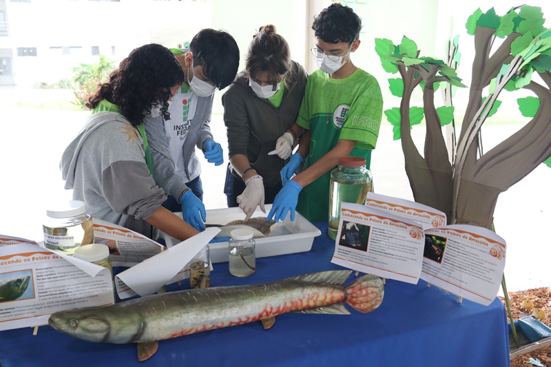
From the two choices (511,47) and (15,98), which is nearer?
(511,47)

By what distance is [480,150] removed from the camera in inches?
59.8

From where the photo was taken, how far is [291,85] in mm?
1930

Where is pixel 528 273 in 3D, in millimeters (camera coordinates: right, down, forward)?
(1956, 692, 3199)

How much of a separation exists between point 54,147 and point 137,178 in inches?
302

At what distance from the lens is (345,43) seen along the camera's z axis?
1692mm

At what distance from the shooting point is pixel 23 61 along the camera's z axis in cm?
1037

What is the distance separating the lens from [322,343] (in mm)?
948

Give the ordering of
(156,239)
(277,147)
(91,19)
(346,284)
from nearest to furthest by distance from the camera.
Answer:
(346,284), (156,239), (277,147), (91,19)

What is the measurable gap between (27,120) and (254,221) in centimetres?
1050

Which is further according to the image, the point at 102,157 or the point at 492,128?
the point at 492,128

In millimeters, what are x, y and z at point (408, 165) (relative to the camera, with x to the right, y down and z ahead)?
(536, -72, 1672)

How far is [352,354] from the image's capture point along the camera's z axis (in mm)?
952

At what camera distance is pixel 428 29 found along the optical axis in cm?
1095

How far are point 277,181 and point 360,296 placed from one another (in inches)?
42.2

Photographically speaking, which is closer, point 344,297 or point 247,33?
point 344,297

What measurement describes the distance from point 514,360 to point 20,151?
26.8 feet

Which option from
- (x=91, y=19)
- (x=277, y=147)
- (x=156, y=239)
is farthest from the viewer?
(x=91, y=19)

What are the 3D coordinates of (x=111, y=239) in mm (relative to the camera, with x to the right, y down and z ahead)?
(-456, 155, 1153)

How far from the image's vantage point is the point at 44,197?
4.87m

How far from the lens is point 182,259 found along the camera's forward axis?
1.08 metres

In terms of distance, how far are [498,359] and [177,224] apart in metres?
1.01

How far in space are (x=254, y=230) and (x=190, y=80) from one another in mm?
697
